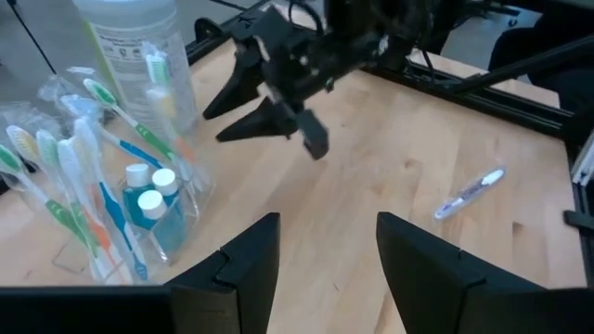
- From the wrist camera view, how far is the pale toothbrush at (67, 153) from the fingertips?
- About 22.1 cm
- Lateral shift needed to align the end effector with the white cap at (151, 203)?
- Left by 15.5 cm
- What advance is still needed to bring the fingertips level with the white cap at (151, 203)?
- About 16.7 cm
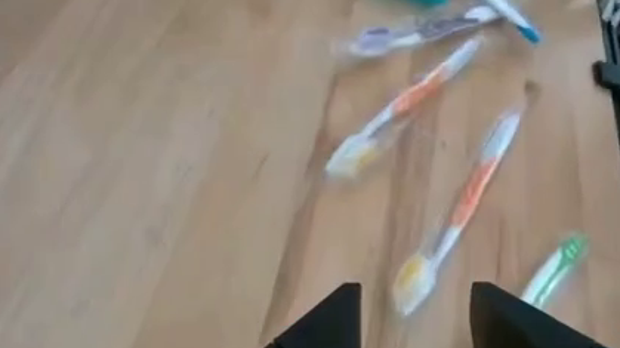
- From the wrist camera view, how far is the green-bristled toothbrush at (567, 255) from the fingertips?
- About 20.9 cm
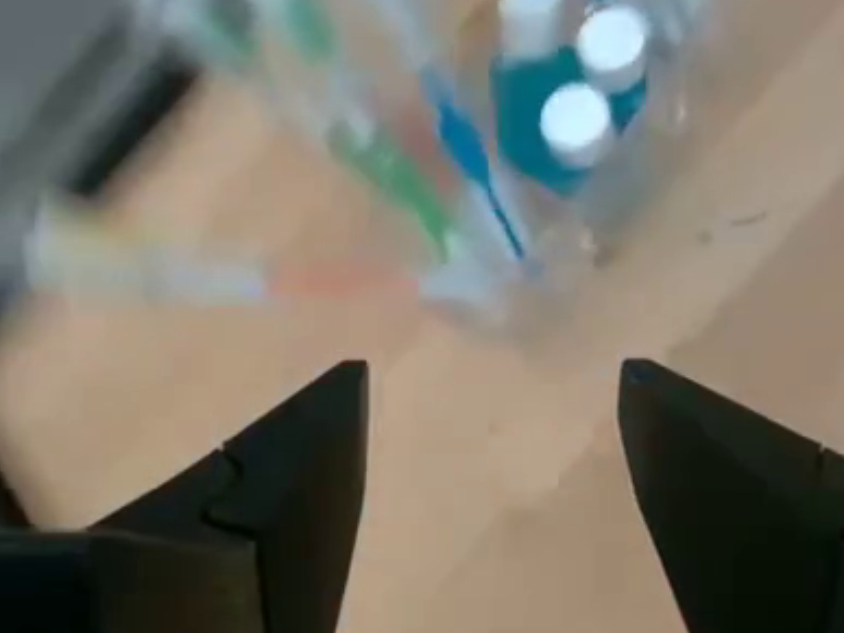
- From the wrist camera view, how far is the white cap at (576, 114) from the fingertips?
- About 14.6 cm
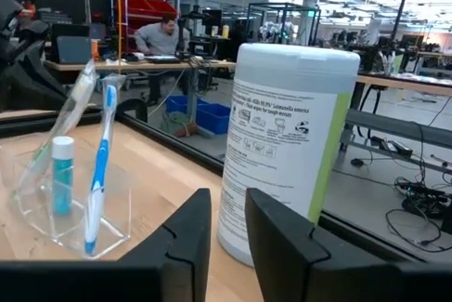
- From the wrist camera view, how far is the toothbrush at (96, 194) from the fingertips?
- About 18.1 cm
